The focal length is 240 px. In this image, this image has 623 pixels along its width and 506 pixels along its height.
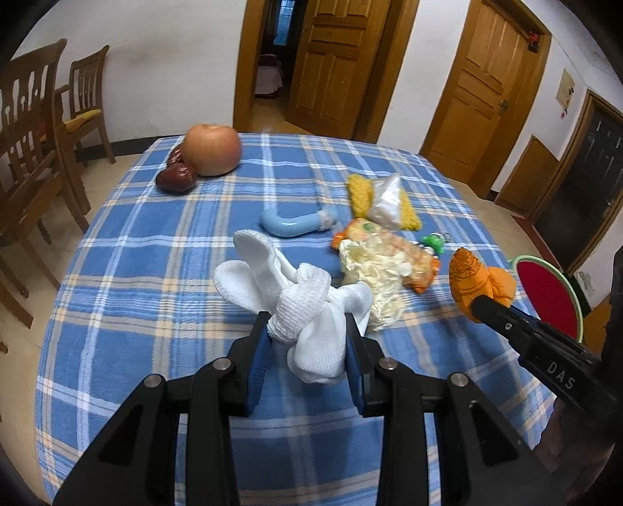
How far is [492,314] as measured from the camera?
0.419 feet

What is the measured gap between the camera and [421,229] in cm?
26.8

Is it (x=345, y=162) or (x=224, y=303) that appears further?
(x=345, y=162)

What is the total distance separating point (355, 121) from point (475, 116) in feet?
3.674

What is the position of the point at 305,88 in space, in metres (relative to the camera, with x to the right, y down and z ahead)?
(-0.025, -1.481, 1.727)

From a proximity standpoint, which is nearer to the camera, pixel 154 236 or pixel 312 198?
pixel 154 236

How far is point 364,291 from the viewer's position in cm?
12.2

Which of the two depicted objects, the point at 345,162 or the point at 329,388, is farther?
the point at 345,162

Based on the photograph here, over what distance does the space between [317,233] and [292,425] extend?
0.168 meters

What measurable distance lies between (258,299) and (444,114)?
1.875 meters

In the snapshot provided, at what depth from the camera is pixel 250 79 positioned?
3.640 ft

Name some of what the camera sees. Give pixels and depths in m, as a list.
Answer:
- yellow sponge (360, 194): 0.262 m
- blue plaid tabletop (136, 296): 0.151 m
- white packet (388, 202): 0.227 m
- blue curved handle (296, 224): 0.212 m
- apple (212, 150): 0.234 m
- crumpled cream plastic bag (380, 268): 0.166 m

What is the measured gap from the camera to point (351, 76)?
1379 millimetres

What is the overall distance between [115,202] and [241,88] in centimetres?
134.7

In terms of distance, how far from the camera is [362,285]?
12.7cm

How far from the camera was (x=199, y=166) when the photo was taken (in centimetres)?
24.3

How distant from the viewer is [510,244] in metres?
1.437

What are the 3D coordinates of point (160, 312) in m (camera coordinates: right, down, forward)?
(-0.109, 0.040, 0.148)
